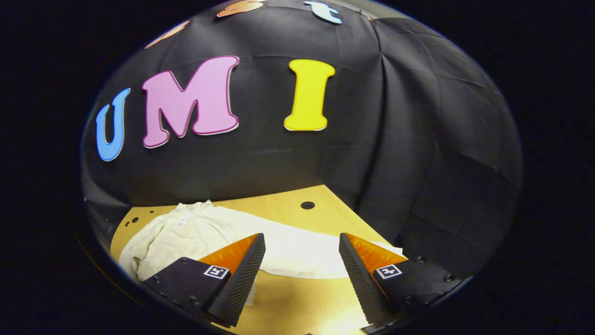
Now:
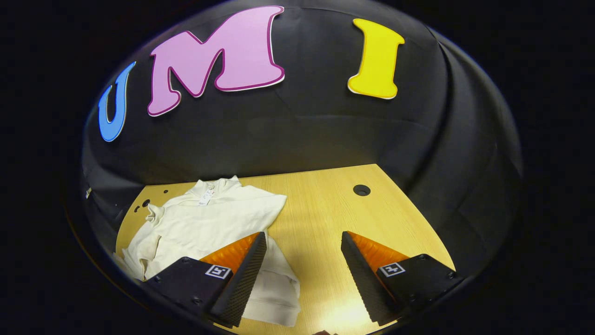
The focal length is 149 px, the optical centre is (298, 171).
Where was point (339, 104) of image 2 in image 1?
[280, 140]
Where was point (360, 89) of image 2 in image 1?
[294, 126]
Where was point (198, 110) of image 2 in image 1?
[181, 148]
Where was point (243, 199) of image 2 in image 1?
[216, 216]
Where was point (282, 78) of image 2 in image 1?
[237, 125]
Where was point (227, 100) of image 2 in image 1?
[201, 141]
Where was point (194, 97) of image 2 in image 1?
[178, 137]
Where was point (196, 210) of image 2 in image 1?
[179, 225]
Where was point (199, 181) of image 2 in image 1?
[179, 204]
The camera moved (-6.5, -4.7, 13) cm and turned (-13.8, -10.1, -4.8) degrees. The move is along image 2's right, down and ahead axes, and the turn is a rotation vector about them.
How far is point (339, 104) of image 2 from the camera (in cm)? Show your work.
Same point in image 1: (280, 140)
Lens distortion: too large to triangulate
Depth by eye ≈ 33.3 cm
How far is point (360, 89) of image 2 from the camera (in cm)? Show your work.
Same point in image 1: (294, 126)
Lens distortion: too large to triangulate
Depth by eye ≈ 29.8 cm
